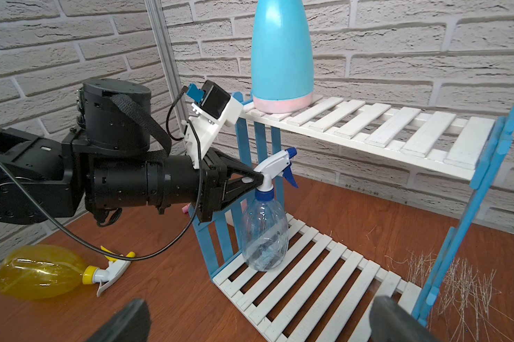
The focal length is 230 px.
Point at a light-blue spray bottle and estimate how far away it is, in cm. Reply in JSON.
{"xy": [281, 52], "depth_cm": 27.8}
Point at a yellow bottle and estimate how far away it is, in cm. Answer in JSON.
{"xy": [41, 270], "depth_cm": 41.9}
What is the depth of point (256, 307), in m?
0.380
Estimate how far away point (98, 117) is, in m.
0.216
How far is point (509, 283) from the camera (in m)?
0.383
